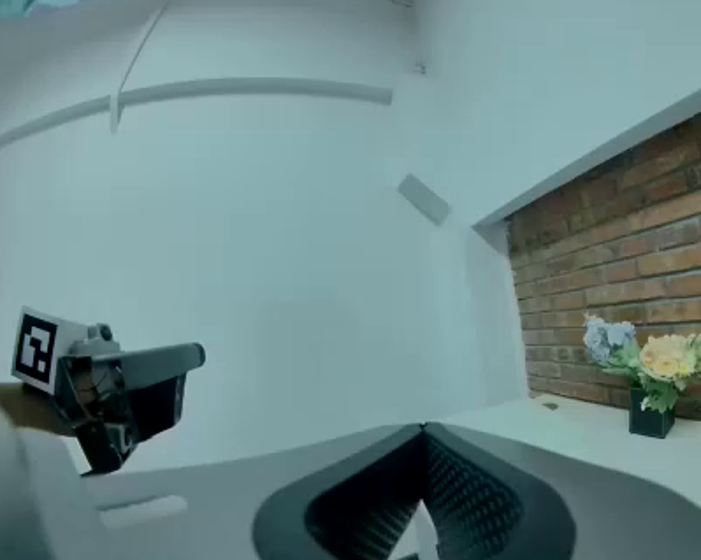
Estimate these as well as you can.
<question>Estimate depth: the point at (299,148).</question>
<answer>1.036 m</answer>
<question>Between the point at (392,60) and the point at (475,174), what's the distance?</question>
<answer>0.817 m</answer>
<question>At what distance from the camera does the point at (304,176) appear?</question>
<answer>1.016 m</answer>
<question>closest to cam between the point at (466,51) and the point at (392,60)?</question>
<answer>The point at (466,51)</answer>
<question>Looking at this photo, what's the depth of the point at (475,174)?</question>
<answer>0.831 m</answer>
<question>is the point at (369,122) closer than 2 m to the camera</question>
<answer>Yes</answer>
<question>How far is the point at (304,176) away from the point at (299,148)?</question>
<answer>0.132 m</answer>
